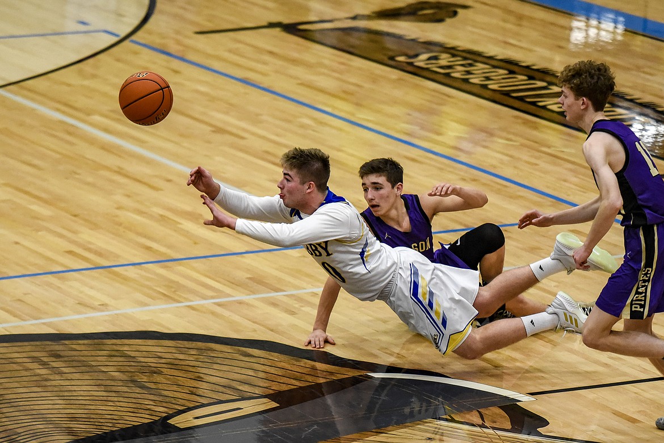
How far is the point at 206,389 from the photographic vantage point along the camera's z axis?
1064 centimetres

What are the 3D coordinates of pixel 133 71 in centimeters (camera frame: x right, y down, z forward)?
(-238, -180, 2344)

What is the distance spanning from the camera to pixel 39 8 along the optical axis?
96.9ft

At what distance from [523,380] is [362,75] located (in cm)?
1375

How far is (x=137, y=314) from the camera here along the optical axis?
1248 cm

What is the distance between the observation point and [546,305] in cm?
1303

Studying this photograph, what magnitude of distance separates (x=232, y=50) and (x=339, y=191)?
9088mm

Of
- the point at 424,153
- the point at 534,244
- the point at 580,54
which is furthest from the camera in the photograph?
the point at 580,54

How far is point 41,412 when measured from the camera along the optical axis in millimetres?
9891

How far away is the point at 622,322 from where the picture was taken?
13.1 m

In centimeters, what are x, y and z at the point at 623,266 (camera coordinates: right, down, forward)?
(150, 23, 1005)

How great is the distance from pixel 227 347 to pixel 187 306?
1209mm

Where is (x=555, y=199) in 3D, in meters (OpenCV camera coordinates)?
(2.04, -0.20, 17.81)

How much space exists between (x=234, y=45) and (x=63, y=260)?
12866 millimetres

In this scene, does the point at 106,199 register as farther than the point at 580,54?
No

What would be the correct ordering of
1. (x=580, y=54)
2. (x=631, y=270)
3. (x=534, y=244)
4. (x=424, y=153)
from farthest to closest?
(x=580, y=54)
(x=424, y=153)
(x=534, y=244)
(x=631, y=270)

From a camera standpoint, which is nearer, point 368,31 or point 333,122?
point 333,122

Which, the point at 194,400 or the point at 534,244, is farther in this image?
the point at 534,244

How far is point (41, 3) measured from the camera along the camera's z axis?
3028 cm

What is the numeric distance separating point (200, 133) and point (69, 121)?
1370 mm

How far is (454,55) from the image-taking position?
26937 millimetres

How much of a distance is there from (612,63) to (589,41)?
6.75ft

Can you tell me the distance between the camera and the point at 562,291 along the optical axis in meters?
13.4
